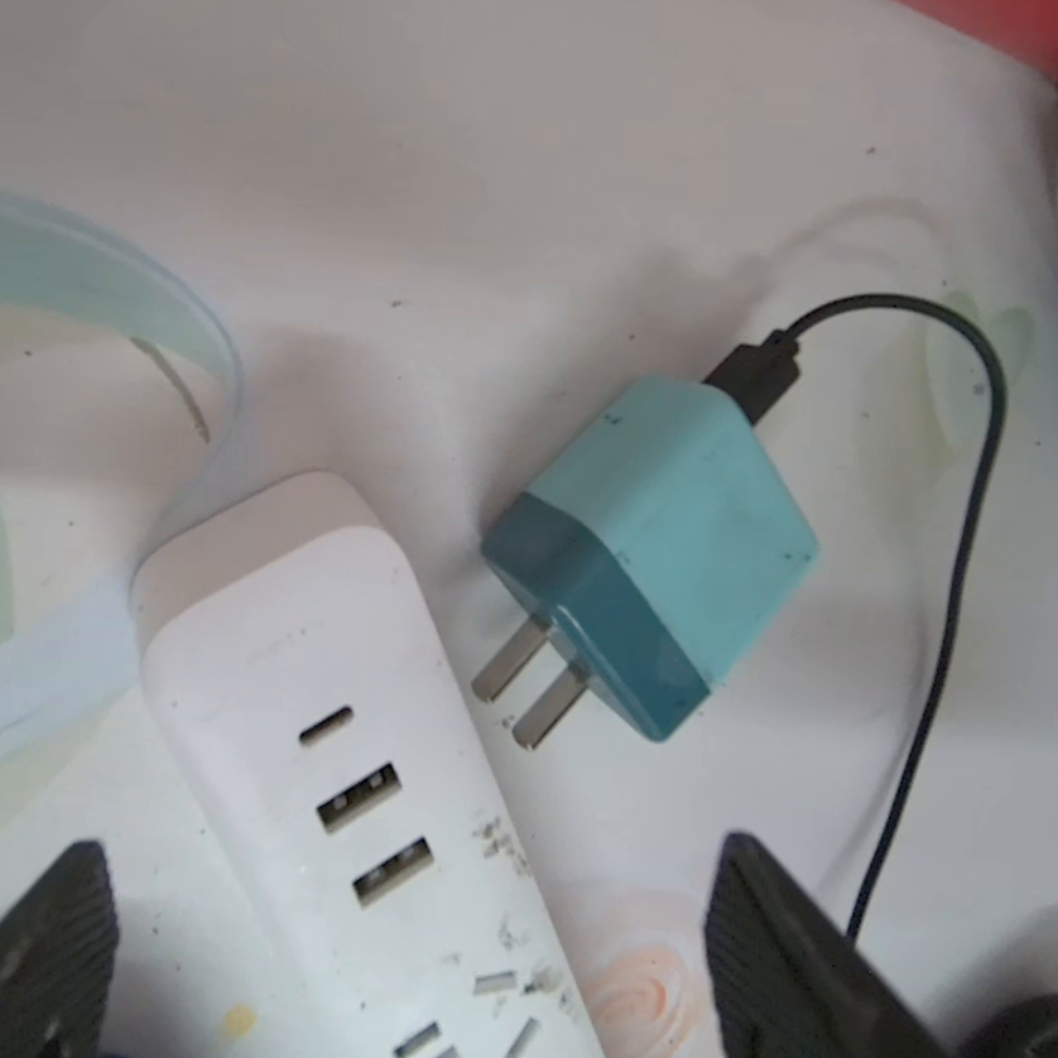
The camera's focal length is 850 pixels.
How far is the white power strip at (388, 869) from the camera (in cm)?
12.9
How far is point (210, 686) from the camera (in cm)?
11.6
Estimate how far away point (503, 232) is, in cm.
14.5
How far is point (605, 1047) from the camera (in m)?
0.189
